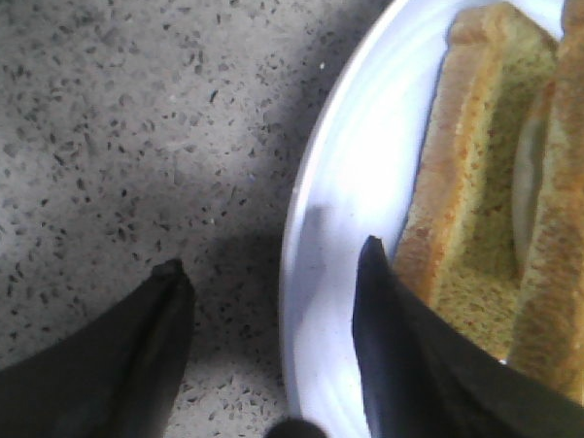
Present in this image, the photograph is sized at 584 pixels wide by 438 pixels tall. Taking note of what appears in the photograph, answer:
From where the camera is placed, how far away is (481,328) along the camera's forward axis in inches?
6.11

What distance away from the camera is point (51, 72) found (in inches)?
4.54

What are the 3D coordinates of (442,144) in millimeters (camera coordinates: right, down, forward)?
(48, -24, 150)

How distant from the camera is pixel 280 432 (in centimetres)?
6.9

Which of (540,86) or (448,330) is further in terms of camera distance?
(540,86)

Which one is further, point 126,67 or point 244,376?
point 244,376

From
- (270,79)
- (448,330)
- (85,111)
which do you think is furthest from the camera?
(270,79)

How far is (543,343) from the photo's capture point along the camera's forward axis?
11.9cm

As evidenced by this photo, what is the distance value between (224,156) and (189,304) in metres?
0.04

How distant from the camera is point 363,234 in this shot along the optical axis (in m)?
0.16

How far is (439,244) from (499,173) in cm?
3.1

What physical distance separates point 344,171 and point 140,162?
0.06m

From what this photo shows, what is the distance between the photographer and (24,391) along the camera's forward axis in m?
0.07

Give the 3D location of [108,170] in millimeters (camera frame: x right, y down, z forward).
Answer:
(-48, -13, 124)

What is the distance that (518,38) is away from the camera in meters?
0.15

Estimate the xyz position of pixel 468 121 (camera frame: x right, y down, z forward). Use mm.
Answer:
(54, -30, 145)

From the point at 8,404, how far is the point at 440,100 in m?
0.14

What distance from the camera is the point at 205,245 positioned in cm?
13.8

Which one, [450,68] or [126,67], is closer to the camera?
[126,67]

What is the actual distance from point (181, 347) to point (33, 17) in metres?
0.09

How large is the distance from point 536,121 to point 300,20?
0.08 m

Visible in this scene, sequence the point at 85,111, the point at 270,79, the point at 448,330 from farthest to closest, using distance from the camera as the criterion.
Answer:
the point at 270,79
the point at 85,111
the point at 448,330

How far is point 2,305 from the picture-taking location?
11.7 centimetres
